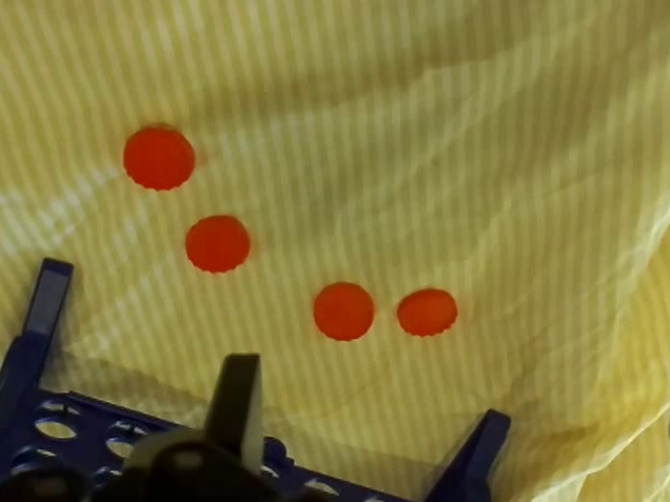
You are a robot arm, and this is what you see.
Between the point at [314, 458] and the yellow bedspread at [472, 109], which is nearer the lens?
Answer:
I'd say the yellow bedspread at [472, 109].
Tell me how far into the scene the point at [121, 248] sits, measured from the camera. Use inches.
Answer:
The point at [121, 248] sits about 15.3 in away.
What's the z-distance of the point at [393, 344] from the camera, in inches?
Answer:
16.7 in.
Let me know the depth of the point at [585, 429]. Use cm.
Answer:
Maybe 41.0 cm.
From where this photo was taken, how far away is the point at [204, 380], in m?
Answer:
0.430 m, roughly.
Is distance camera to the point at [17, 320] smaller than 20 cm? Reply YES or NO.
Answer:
NO
